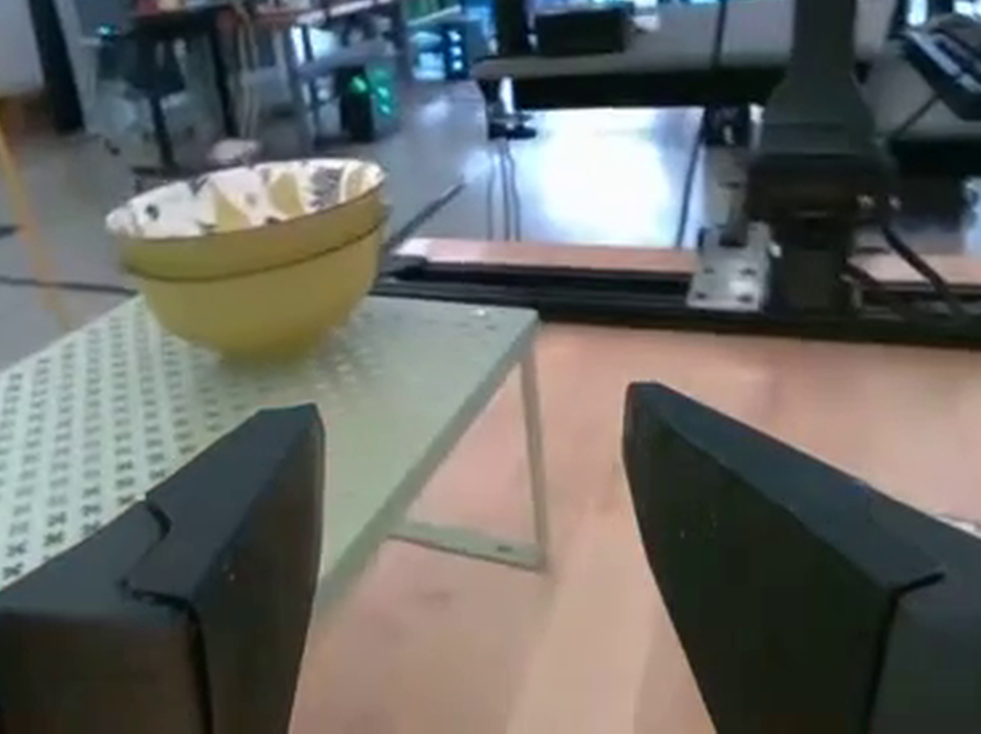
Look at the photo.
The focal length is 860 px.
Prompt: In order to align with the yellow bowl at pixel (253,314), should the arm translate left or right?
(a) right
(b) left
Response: (b)

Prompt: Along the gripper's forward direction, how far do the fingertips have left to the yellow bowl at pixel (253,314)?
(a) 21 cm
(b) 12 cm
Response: (a)

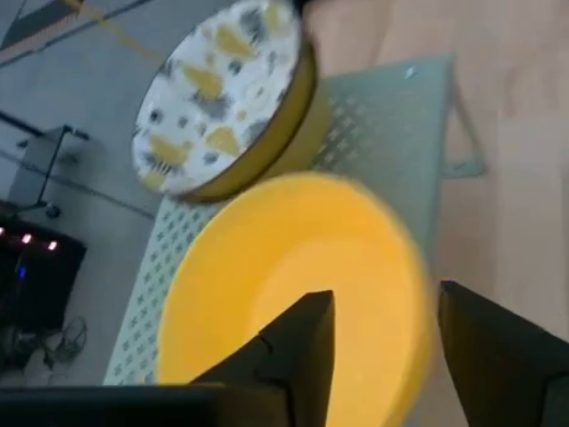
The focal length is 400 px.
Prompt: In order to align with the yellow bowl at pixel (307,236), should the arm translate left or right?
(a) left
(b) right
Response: (a)

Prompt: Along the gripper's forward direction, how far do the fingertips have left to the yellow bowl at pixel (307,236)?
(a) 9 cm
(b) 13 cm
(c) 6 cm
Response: (a)

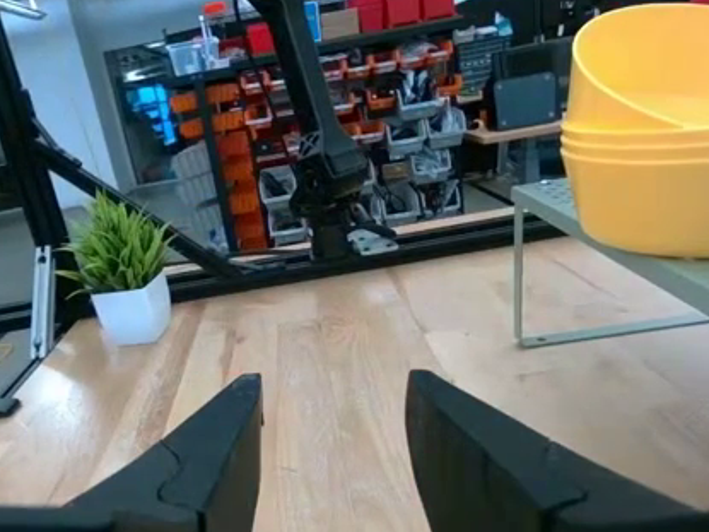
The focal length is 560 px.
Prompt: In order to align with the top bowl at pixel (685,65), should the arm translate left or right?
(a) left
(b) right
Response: (b)

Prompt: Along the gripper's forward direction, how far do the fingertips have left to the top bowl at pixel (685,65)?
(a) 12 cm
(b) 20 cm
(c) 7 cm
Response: (b)

